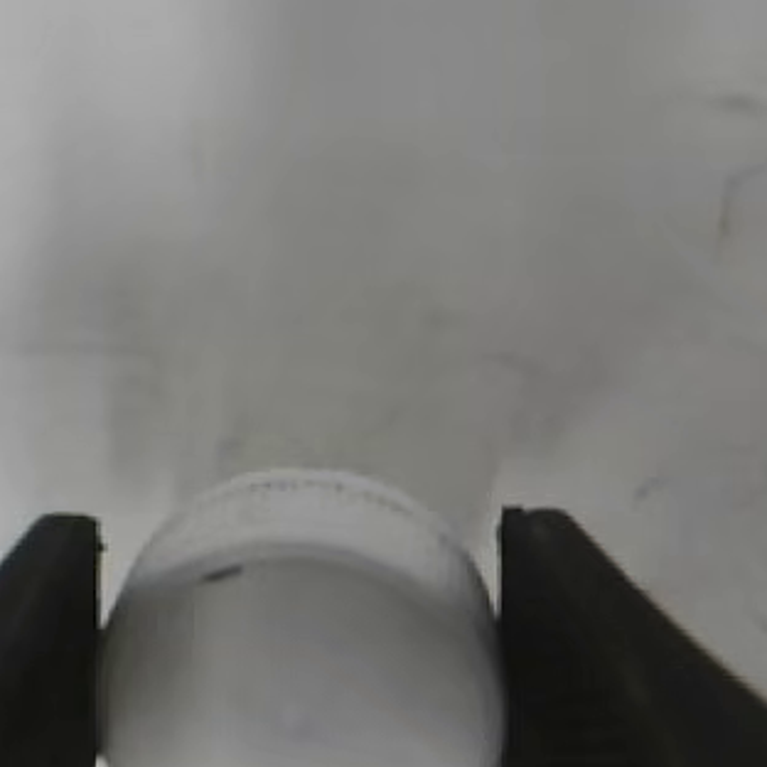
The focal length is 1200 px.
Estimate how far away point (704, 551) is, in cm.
13.6
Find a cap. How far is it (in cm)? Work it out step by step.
Position in the image: (301, 719)
Edges: (99, 679), (500, 679)
Apparent span = 500 - 99 = 401 px
Real span ~ 3.6 cm
Distance = focal length * real span / apparent span = 1200 * 3.6 / 401 = 10.8 cm
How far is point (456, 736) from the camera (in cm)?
10.7
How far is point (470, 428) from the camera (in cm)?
13.3
